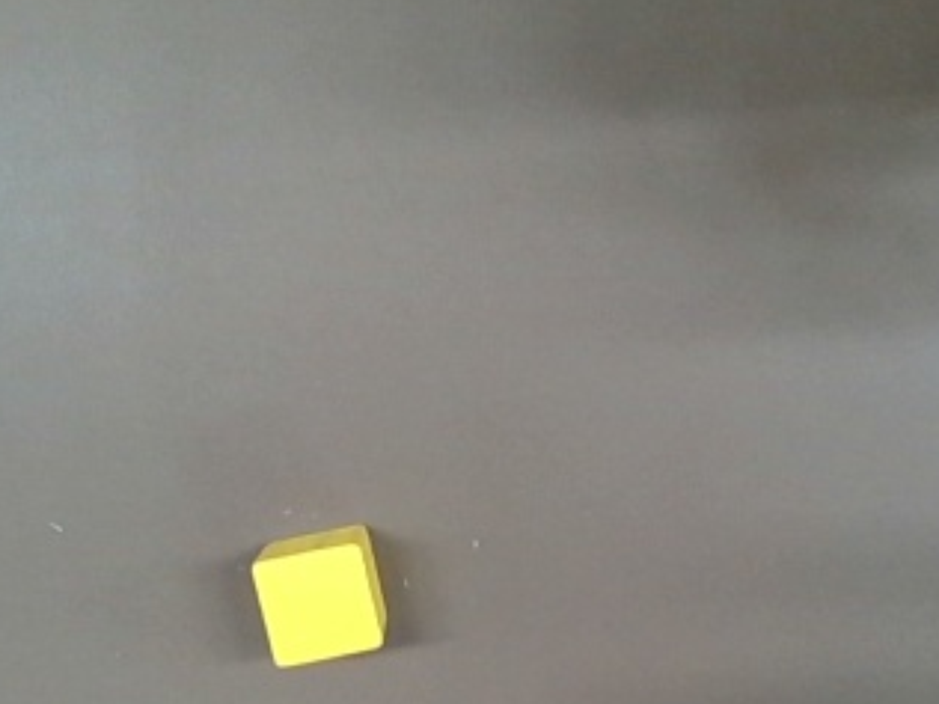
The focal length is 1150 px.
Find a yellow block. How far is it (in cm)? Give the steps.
Location: (319, 589)
Opposite edges: (307, 534), (332, 657)
Span in pixels = sqrt((332 - 307)**2 + (657 - 534)**2) = 126 px
Real span ~ 5.6 cm
Distance from the camera = focal length * real span / span in pixels = 1150 * 5.6 / 126 = 51.1 cm
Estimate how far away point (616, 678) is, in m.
0.567
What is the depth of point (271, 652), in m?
0.562
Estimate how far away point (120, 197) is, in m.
0.526
